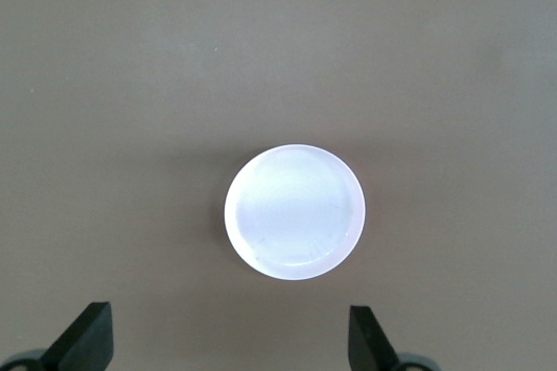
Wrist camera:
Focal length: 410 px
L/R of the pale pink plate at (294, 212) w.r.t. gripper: Right.
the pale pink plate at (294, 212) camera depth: 21.5 inches.
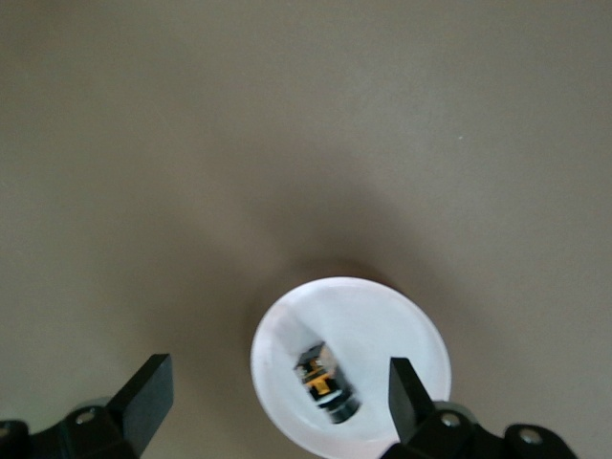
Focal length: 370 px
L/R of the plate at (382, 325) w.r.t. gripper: Right.
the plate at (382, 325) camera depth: 13.6 inches.
